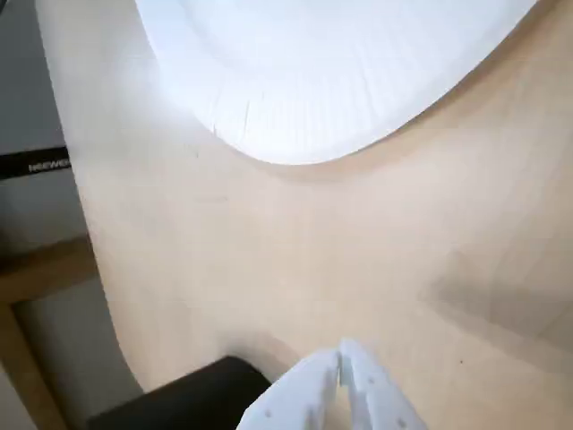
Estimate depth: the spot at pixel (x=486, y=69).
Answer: About 7 cm from the camera.
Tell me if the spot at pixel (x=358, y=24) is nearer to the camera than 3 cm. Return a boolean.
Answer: False
